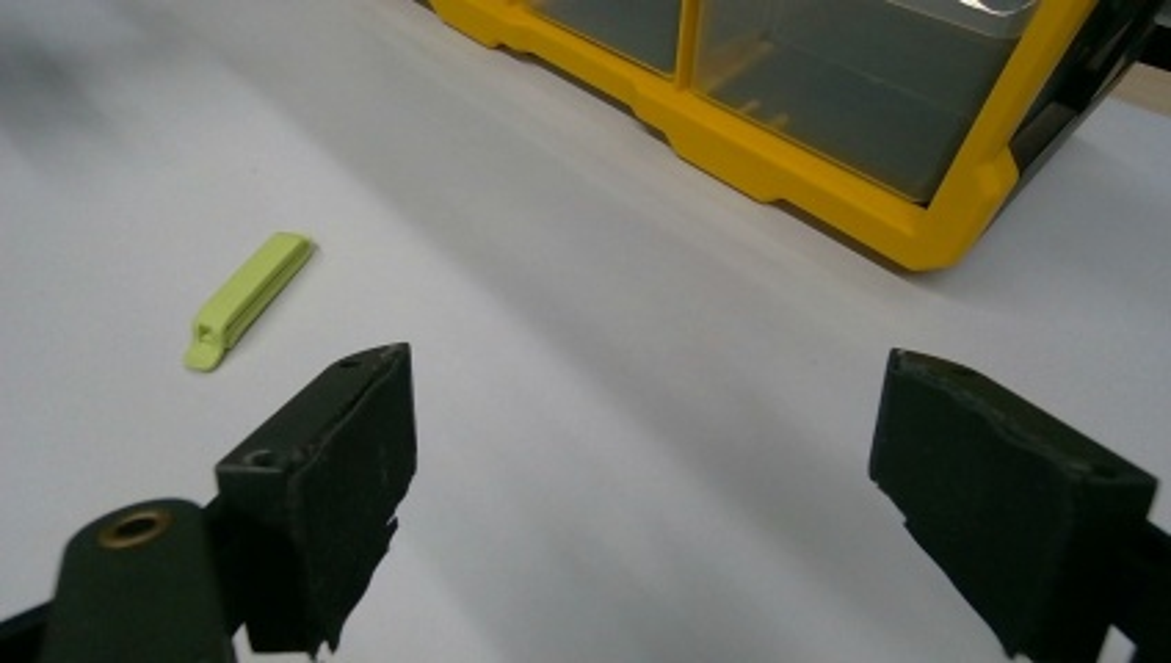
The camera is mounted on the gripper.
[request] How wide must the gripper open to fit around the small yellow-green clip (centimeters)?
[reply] 1.7 cm
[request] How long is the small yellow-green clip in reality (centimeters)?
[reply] 6.4 cm
